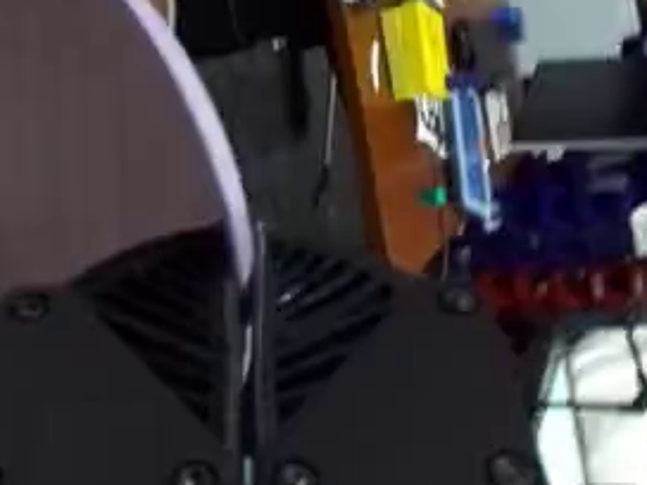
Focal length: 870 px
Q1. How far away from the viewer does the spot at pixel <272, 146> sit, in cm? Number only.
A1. 299.6

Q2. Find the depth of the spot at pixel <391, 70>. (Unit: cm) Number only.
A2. 164.2

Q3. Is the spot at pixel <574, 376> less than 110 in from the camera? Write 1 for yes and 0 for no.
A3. 1

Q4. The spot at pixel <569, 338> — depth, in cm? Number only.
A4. 245.5

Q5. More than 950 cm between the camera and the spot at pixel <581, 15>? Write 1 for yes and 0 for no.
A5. 0

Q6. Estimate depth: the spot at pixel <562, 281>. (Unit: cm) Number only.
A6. 314.9

